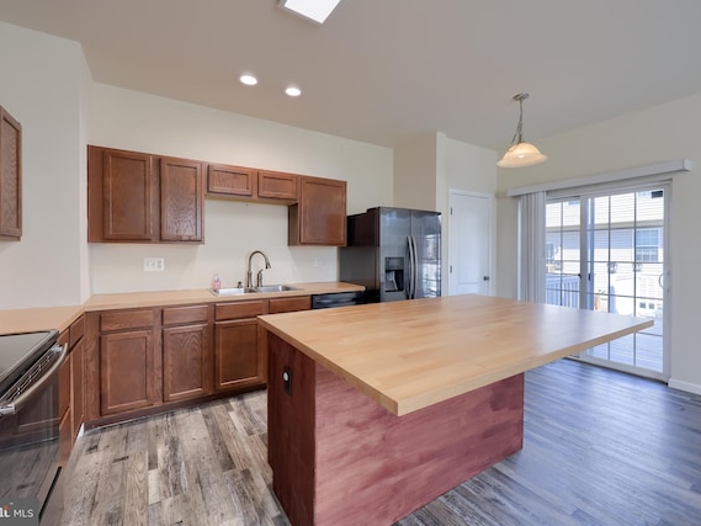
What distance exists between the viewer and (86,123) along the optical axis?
8.37 ft

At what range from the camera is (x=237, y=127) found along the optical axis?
3.40m

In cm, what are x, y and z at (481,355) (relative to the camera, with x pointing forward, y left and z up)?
(119, -49, -34)

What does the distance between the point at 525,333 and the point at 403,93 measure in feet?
8.02

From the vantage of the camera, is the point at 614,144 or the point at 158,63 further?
the point at 614,144

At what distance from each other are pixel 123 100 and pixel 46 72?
723 mm

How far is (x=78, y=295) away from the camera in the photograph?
2.26m

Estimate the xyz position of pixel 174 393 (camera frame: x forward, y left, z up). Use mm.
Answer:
(2565, 1422, -1054)

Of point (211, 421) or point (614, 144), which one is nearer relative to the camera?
point (211, 421)

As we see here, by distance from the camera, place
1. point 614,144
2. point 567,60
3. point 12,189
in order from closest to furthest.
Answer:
point 12,189 → point 567,60 → point 614,144

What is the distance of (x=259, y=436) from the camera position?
7.46ft

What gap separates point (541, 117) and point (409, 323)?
3.19 meters

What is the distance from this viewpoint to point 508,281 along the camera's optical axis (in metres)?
4.58

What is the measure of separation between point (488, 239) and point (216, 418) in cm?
404

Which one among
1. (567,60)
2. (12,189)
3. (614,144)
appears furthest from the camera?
(614,144)

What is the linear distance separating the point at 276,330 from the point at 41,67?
8.26 ft

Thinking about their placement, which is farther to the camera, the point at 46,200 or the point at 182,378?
the point at 182,378

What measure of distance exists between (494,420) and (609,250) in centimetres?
293

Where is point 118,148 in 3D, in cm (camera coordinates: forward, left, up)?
(286, 209, 103)

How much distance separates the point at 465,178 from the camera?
4.35m

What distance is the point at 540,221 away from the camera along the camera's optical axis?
413 centimetres

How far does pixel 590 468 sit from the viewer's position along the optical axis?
1.95 m

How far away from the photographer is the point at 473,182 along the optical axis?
443cm
